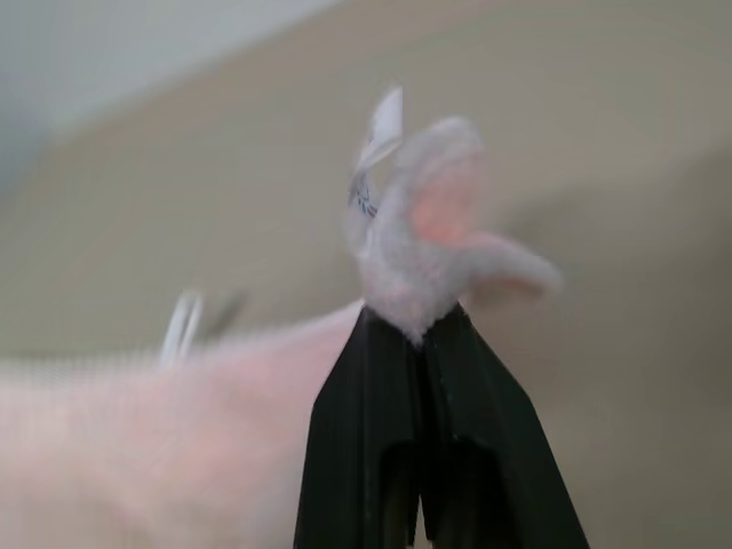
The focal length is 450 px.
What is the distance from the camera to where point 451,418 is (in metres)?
0.061

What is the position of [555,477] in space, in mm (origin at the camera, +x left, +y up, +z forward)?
(-26, -27, 59)

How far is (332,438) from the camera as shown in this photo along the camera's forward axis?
6.1 centimetres

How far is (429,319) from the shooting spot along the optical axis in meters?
0.072

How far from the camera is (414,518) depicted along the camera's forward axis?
6.6 cm

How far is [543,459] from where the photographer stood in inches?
2.37

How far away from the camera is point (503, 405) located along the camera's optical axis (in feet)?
0.210

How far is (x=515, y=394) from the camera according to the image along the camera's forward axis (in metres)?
0.066

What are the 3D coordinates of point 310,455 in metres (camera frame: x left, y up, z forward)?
(0.007, -0.025, 0.060)

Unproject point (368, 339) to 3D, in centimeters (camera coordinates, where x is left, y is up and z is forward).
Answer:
(-0.1, -1.0, 7.1)

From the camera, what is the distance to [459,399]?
6.3 cm

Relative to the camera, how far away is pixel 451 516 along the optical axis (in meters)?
0.065
